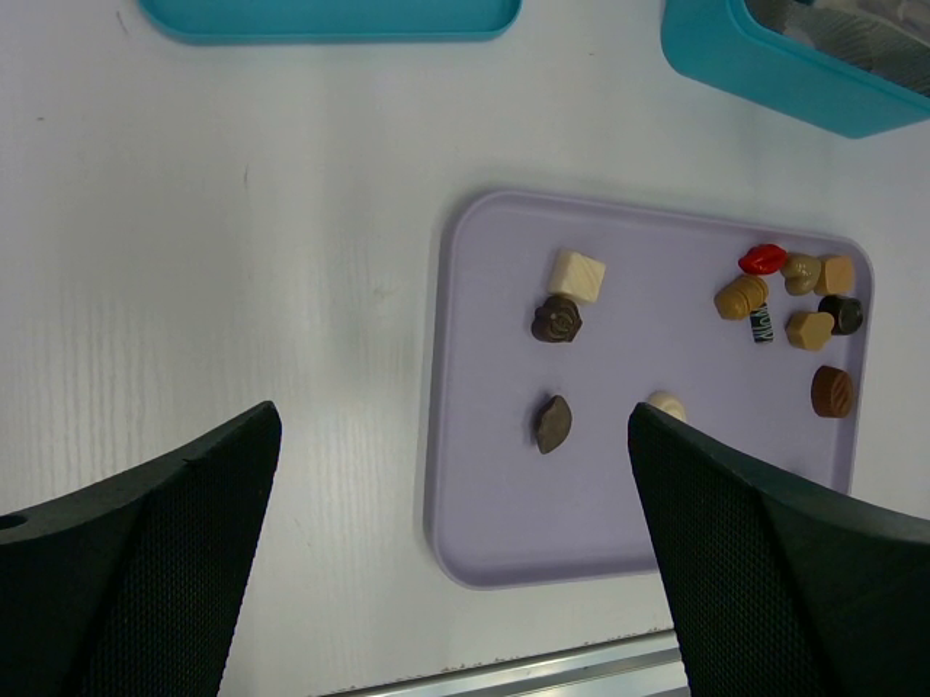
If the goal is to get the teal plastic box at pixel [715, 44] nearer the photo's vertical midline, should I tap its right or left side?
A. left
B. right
B.
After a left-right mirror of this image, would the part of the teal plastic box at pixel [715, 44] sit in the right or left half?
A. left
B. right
A.
